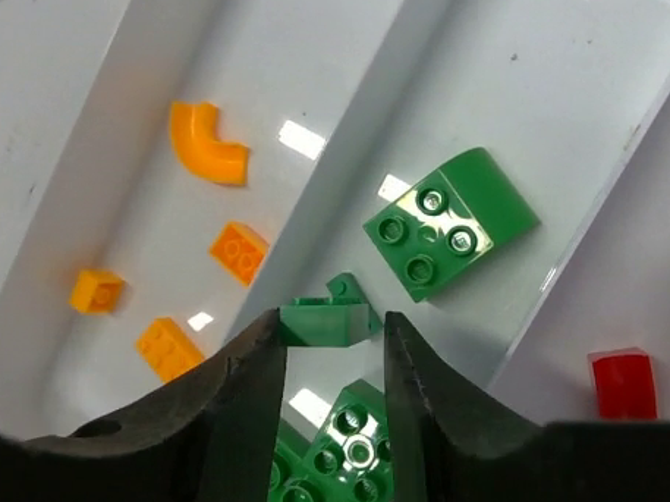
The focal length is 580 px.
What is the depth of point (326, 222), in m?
0.211
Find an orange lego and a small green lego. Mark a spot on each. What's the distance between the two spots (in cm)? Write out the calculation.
Orange lego: pixel (216, 160), depth ≈ 22.7 cm
Small green lego: pixel (464, 212), depth ≈ 18.3 cm
Difference in the image plane ≈ 9.2 cm
Depth difference = 22.7 - 18.3 = 4.4 cm
Straight-line distance = sqrt(difference in the image plane^2 + depth difference^2) = sqrt(9.2^2 + 4.4^2) = 10.2 cm
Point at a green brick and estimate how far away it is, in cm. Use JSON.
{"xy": [349, 451], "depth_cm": 19.0}
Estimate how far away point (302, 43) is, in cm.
22.5
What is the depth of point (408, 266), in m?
0.186
